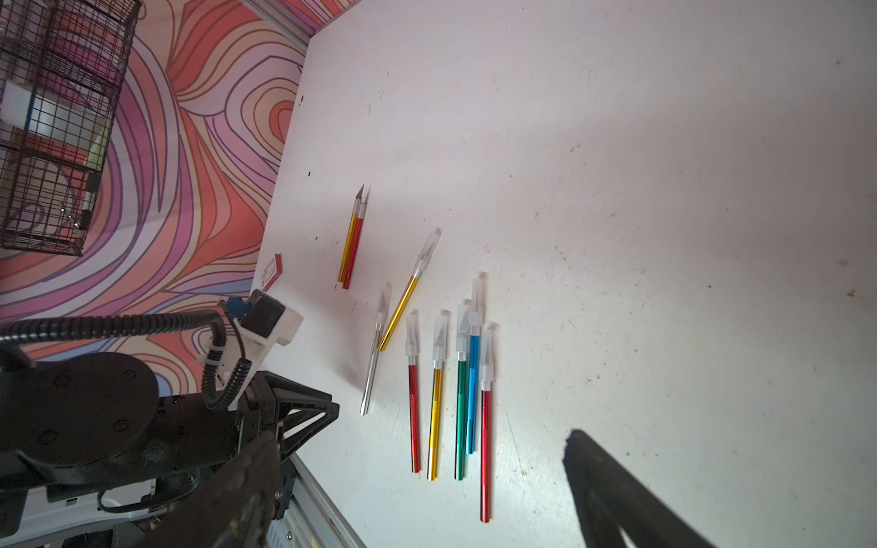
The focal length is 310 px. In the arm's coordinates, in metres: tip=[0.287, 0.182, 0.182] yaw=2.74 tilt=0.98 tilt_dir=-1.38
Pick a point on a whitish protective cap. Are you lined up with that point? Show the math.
Whitish protective cap: pixel (412, 316)
Spot straight below the gripper: (577, 407)
Offset right in the picture ~ -0.161 m
Offset up in the picture ~ 0.078 m
Picture right, in the arm's axes = (cos(yaw), sin(yaw)) = (cos(2.74), sin(2.74)) = (-0.920, 0.391)
Picture up, in the arm's axes = (-sin(yaw), cos(yaw)) = (-0.391, -0.920)
Move = offset right * picture right + offset up * picture up = -0.161 * (-0.920, 0.391) + 0.078 * (-0.391, -0.920) = (0.118, -0.135) m
New position = tip + move = (0.287, 0.182) + (0.118, -0.135) = (0.405, 0.047) m
Distance to move = sqrt(0.118**2 + (-0.135)**2) = 0.179 m
Lined up (within 0.02 m)? 0.179 >= 0.02, so no
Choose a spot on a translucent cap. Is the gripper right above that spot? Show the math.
Translucent cap: pixel (430, 244)
Spot straight below the gripper: (577, 407)
Offset right in the picture ~ -0.132 m
Offset up in the picture ~ 0.150 m
Picture right, in the arm's axes = (cos(yaw), sin(yaw)) = (cos(2.74), sin(2.74)) = (-0.920, 0.391)
Picture up, in the arm's axes = (-sin(yaw), cos(yaw)) = (-0.391, -0.920)
Move = offset right * picture right + offset up * picture up = -0.132 * (-0.920, 0.391) + 0.150 * (-0.391, -0.920) = (0.063, -0.190) m
New position = tip + move = (0.287, 0.182) + (0.063, -0.190) = (0.350, -0.008) m
Distance to move = sqrt(0.063**2 + (-0.190)**2) = 0.200 m
Lined up (within 0.02 m)? 0.200 >= 0.02, so no
